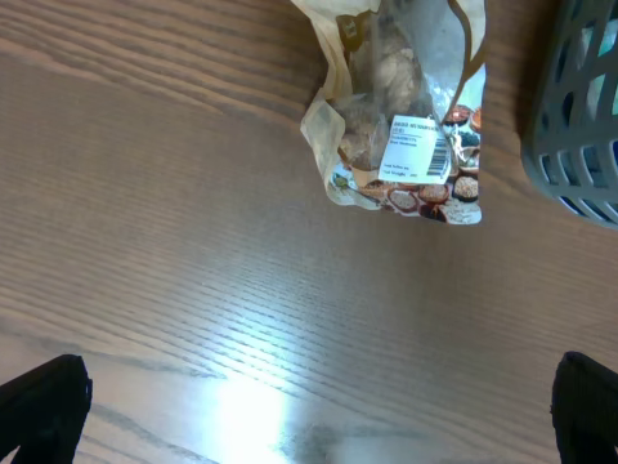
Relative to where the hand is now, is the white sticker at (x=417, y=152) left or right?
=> Pretty sure it's right.
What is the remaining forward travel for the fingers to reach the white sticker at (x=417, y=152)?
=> 184 millimeters in the pointing direction.
